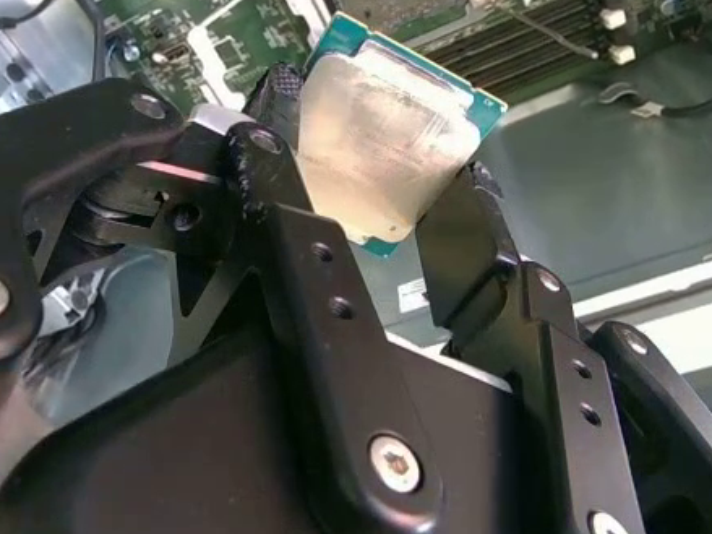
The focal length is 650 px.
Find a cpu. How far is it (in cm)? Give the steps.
Location: (385, 138)
Edges: (305, 73), (445, 186)
Apparent span = sqrt((445 - 305)**2 + (186 - 73)**2) = 180 px
Real span ~ 4.0 cm
Distance = focal length * real span / apparent span = 650 * 4.0 / 180 = 14.4 cm
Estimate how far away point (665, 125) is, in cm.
28.4
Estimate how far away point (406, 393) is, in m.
0.071
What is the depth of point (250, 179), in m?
0.102
